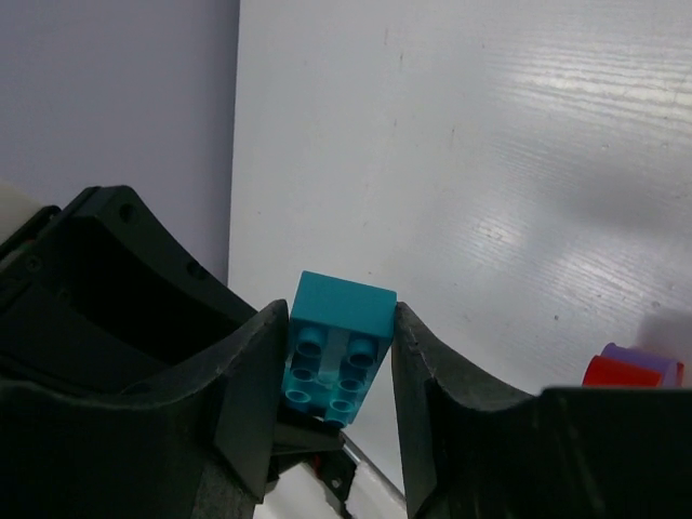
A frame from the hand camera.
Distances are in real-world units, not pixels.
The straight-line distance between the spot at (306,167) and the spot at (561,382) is 34.0 cm.
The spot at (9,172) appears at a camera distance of 50.2 cm.
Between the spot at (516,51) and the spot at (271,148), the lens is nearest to the spot at (516,51).
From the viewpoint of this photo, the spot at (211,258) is 72.2 cm away.
